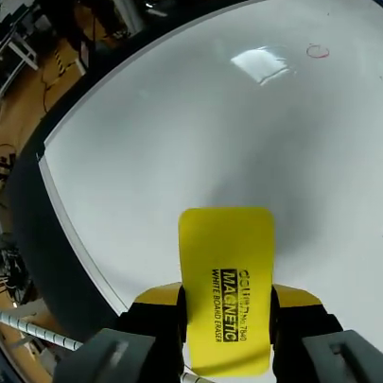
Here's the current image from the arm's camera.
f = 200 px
Prompt: Is the distance from the camera to the surface at (95, 265) smaller than the distance from the camera to the eraser located at (225, 282)? Answer yes or no.
Response: no

Prompt: What is the direct line distance between the surface at (352, 83) and the eraser located at (225, 282)?
Response: about 26.2 cm

Prompt: Length of the straight line joining the surface at (172, 200) and the surface at (348, 252)?
Response: about 17.4 cm

Prompt: What distance is the surface at (185, 213) from the camera at?
Response: about 9.4 cm

Prompt: How far is the surface at (95, 95) from where the picture was taken?
Response: about 22.2 cm

Prompt: What's the depth of the surface at (352, 83) in this frame?
Response: about 15.8 cm

